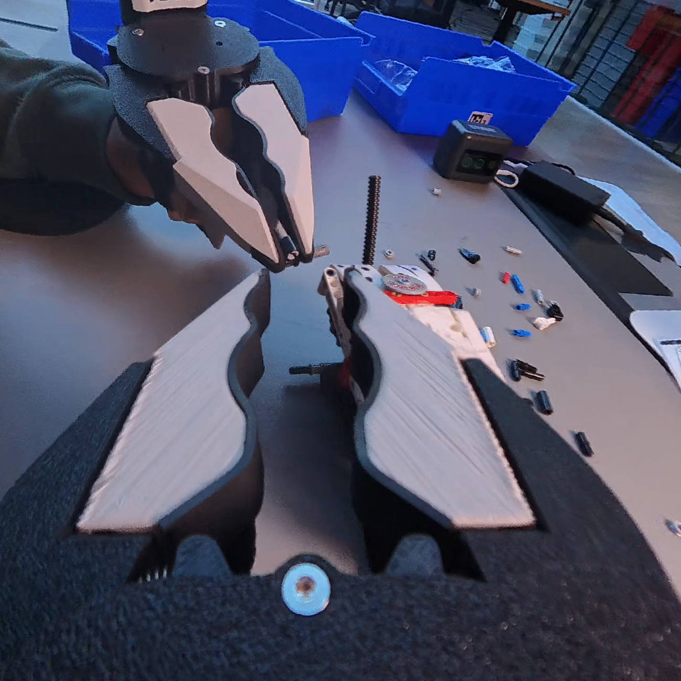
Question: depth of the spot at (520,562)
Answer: About 62 mm.

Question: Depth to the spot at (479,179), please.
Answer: About 547 mm.

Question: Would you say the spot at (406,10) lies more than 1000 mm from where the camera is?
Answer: Yes.

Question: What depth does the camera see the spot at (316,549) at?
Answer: About 202 mm.

